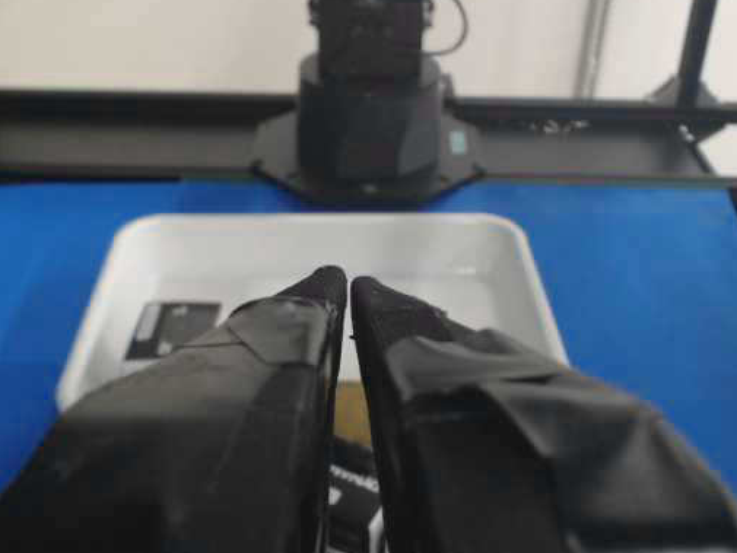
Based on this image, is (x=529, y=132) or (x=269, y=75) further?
(x=269, y=75)

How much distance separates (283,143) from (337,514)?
0.45 metres

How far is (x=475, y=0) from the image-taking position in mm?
1203

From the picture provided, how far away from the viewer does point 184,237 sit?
1.998 feet

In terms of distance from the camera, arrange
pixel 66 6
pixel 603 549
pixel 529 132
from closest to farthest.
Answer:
pixel 603 549 → pixel 529 132 → pixel 66 6

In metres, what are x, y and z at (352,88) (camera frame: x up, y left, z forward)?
(0.137, 0.012, 0.674)

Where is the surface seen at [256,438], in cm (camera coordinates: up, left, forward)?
(-1.1, 0.8, 6.4)

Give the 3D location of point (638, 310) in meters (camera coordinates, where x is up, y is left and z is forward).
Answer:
(-0.022, -0.174, 0.598)

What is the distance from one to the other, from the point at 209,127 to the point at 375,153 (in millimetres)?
205

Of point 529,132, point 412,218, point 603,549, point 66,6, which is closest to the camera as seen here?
point 603,549

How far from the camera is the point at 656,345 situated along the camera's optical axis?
567 millimetres

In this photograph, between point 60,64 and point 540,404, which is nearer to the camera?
point 540,404

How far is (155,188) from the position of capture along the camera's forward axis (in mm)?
727

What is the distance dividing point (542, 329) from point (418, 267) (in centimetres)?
12.8

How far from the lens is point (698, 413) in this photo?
0.51 metres

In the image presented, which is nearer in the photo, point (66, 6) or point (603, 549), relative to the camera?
point (603, 549)

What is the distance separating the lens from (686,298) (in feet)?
2.00

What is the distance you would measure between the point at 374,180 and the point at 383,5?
5.15 inches

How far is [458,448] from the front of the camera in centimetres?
6.2

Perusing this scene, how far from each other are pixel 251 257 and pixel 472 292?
5.78 inches

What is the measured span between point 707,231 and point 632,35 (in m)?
0.62

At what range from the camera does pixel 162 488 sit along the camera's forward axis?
0.187ft

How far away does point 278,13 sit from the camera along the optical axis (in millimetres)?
1184
